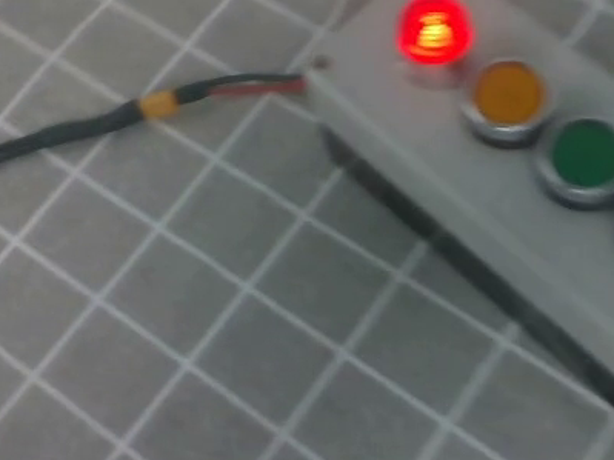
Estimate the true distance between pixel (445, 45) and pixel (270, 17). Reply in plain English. Around 13.9 cm, point to point.
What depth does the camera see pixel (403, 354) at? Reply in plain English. It's 35.4 cm away.
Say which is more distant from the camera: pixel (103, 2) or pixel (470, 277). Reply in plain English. Probably pixel (103, 2).
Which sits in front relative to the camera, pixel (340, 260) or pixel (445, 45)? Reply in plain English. The closer one is pixel (445, 45).
